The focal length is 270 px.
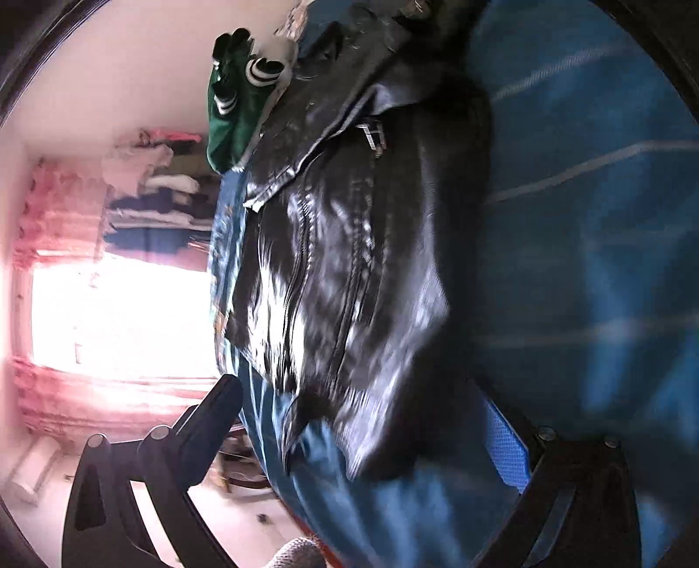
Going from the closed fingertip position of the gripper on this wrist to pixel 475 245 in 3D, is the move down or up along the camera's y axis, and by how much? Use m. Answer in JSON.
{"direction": "up", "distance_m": 0.057}

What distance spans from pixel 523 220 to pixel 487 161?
3.5cm

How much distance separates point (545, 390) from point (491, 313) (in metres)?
0.04

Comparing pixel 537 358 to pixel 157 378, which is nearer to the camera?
pixel 537 358

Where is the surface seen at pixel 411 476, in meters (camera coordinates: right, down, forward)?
(0.035, 0.103, 0.123)

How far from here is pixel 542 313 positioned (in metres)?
0.08

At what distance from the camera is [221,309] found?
62.3 centimetres

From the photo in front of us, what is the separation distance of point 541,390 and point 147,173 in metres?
2.00

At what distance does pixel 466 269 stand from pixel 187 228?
1812 millimetres

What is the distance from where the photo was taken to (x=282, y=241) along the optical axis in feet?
0.87

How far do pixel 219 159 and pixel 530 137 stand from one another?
26.04 inches

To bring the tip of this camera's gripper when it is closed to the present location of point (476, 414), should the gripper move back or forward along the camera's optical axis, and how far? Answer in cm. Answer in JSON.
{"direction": "back", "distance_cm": 4.2}

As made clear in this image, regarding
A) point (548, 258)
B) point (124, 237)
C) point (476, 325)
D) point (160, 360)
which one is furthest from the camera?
point (160, 360)

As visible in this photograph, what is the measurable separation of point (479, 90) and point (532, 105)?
36 millimetres

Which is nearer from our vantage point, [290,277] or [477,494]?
[477,494]

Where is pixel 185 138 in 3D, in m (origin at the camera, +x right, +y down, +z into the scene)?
(-1.189, -1.126, 1.415)

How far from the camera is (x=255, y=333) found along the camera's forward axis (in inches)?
12.40

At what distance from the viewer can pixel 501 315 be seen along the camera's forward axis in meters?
0.10

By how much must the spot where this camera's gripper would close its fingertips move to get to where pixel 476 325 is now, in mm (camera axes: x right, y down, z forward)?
(55, -21, -23)

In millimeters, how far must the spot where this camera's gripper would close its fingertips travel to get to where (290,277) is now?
129

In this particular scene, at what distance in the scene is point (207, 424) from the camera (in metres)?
0.07

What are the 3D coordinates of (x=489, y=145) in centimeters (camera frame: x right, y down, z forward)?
(6.7, -7.2, 10.2)

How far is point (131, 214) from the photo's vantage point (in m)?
1.25

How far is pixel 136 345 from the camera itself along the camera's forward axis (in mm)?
1408

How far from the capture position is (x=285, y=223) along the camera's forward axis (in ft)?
0.87

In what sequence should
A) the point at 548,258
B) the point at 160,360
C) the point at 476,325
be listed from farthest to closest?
the point at 160,360
the point at 476,325
the point at 548,258

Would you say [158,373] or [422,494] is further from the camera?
[158,373]
